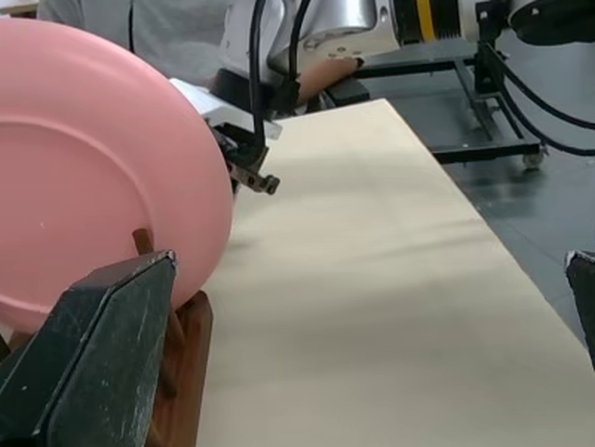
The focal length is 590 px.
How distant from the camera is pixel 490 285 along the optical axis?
37.6 centimetres

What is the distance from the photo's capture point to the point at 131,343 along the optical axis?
0.082m

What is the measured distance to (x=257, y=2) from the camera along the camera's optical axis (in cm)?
39.0

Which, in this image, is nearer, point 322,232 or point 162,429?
point 162,429

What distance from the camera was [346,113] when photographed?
0.679m

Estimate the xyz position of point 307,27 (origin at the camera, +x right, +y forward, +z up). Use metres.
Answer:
(0.007, 0.399, 0.132)

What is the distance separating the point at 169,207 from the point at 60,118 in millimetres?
69

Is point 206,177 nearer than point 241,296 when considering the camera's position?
Yes

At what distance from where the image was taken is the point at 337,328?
0.367 meters

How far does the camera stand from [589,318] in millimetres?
93

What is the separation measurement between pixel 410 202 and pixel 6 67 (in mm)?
309

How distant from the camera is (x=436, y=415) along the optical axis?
0.974 feet

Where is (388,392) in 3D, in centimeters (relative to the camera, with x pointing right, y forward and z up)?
(5.0, 31.6, -9.3)

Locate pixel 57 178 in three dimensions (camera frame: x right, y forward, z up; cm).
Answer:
(-12.4, 31.0, 2.3)

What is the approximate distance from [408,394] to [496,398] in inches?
1.80

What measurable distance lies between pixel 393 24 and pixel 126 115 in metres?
0.197

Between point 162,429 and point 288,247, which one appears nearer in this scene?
point 162,429

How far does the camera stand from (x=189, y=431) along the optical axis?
0.304m

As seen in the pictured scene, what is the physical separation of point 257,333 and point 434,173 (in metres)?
0.234

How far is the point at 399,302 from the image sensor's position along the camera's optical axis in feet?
1.239
